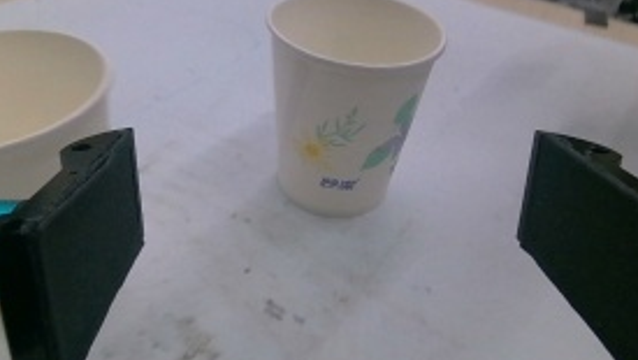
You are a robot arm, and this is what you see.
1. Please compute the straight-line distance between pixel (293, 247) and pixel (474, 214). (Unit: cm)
Roughly 8.8 centimetres
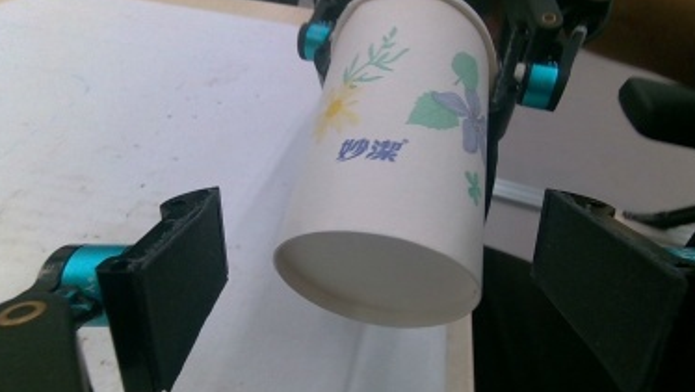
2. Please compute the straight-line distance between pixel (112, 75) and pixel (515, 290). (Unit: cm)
Roughly 40.3 centimetres
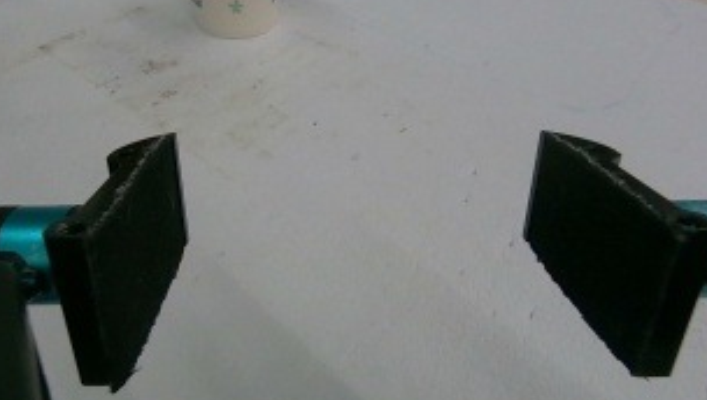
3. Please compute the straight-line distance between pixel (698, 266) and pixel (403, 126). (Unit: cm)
Roughly 18.8 centimetres
